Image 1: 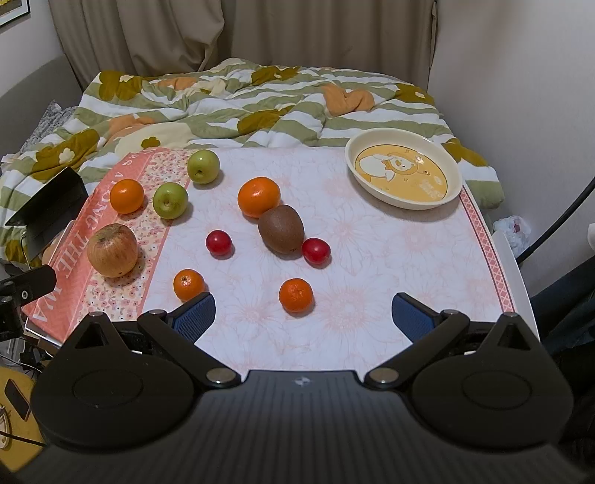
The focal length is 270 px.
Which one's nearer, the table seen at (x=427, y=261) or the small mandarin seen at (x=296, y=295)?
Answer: The small mandarin
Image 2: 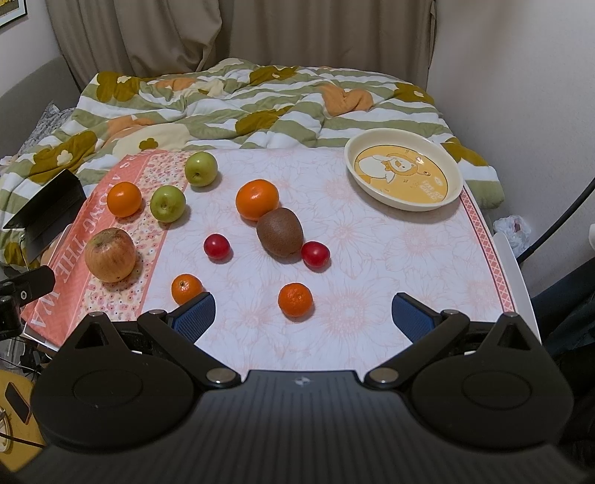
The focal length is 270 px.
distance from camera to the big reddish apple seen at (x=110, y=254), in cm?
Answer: 27.5cm
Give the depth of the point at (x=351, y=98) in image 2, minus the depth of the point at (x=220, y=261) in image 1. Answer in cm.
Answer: 63.1cm
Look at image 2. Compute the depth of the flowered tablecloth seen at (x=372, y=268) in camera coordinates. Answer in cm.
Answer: 33.2cm
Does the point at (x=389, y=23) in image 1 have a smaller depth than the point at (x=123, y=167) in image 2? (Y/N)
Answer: N
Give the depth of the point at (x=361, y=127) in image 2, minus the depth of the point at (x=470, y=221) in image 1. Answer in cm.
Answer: 51.7cm
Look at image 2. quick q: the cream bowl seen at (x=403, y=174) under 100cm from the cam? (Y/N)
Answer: Y
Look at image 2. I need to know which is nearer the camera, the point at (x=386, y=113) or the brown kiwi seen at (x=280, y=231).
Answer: The brown kiwi seen at (x=280, y=231)
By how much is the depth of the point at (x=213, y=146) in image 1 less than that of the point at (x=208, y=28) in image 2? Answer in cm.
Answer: 23.6cm
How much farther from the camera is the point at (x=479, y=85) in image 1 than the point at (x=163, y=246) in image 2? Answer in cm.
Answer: 48.7cm
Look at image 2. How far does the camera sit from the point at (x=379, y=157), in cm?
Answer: 46.4cm
